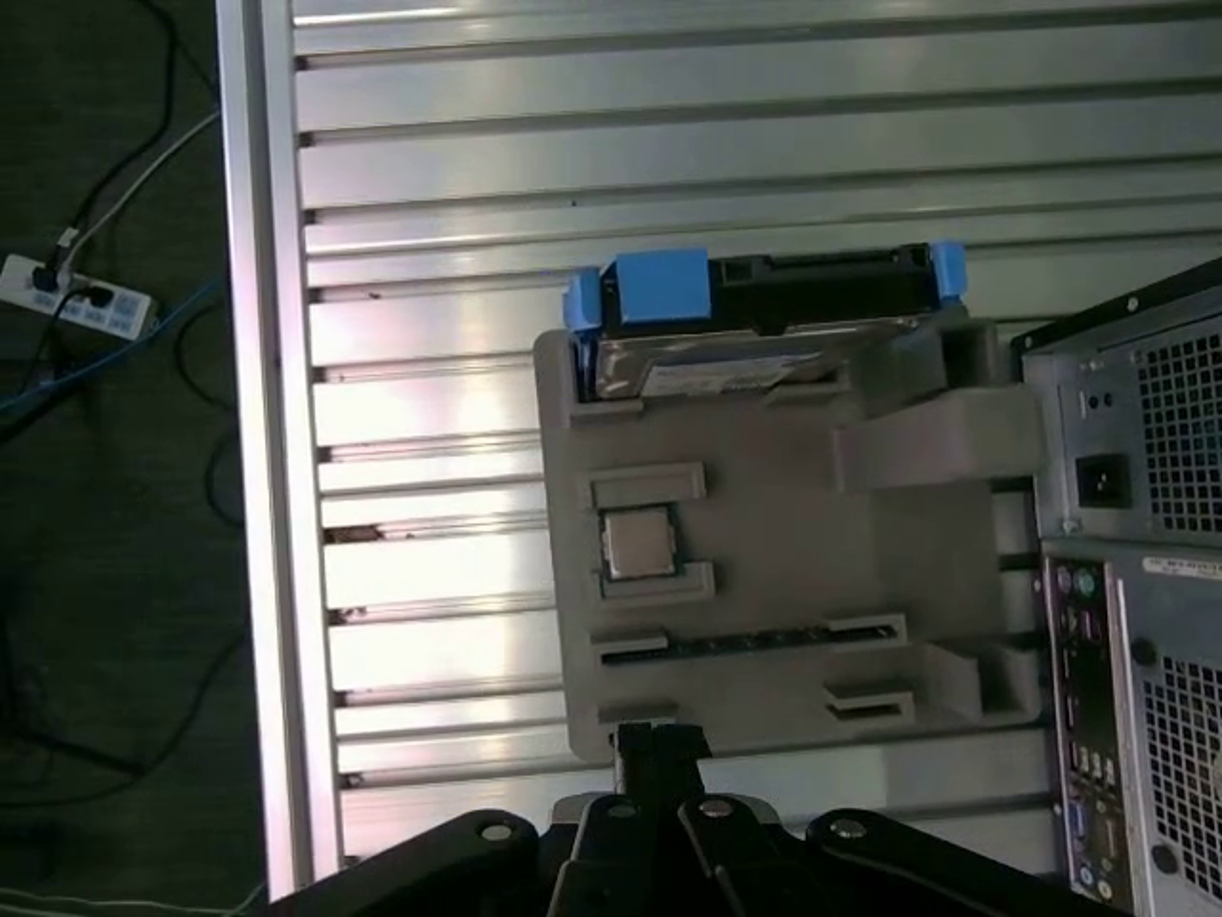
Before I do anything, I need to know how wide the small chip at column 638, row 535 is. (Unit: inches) 1.3 inches.
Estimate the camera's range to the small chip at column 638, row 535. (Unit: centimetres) 35.7 centimetres.
